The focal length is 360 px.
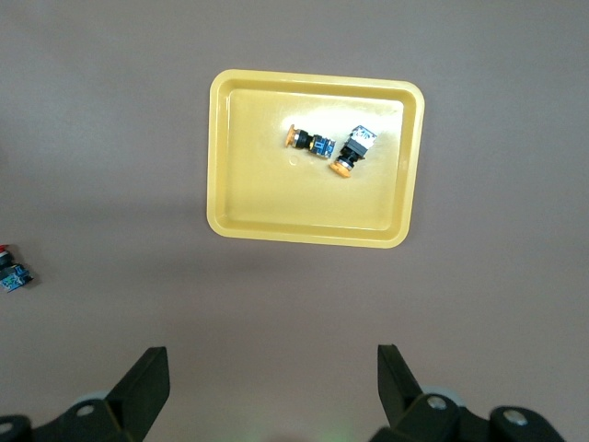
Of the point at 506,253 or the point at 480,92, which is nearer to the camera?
the point at 480,92

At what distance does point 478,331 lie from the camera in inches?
25.06

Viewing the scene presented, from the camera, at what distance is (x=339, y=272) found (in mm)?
623

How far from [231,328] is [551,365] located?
58.9 cm

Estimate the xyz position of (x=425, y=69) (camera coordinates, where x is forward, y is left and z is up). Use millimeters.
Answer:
(559, -204, 242)

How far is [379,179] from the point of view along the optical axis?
0.59 metres

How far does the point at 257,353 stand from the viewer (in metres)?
0.66

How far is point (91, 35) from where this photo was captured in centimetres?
56.3

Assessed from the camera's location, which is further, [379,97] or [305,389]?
[305,389]

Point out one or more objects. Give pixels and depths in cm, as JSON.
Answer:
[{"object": "yellow tray", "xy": [229, 165], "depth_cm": 59.6}]

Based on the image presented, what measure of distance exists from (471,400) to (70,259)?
0.78 m

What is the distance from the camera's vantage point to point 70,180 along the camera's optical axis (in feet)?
1.99

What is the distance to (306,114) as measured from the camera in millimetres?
578

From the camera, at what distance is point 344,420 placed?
2.220 feet

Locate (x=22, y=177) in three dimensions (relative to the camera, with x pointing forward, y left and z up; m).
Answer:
(0.607, 0.472, 0.078)

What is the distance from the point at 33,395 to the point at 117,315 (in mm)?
246

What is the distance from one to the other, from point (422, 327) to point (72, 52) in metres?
0.75
